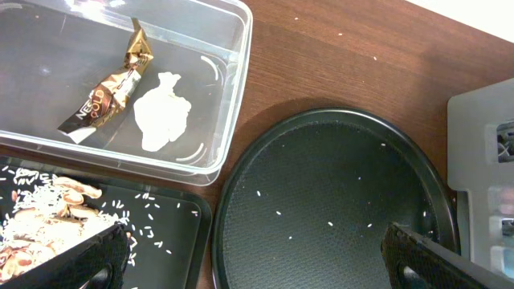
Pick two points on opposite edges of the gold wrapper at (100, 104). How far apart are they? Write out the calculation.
True size ≈ 14.2 cm
Endpoints: (75, 142), (146, 37)
Size in pixels = √((146 − 75)² + (142 − 37)²) = 127 px
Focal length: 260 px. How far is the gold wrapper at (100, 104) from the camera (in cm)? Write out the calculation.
Distance = focal length × true size ÷ size in pixels = 260 × 14.2 ÷ 127 = 29.1 cm
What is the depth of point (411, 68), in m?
0.463
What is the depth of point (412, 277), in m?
0.082
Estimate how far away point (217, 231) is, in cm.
31.2
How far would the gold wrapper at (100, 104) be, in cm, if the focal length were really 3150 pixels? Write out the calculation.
Distance = focal length × true size ÷ size in pixels = 3150 × 14.2 ÷ 127 = 352.2 cm
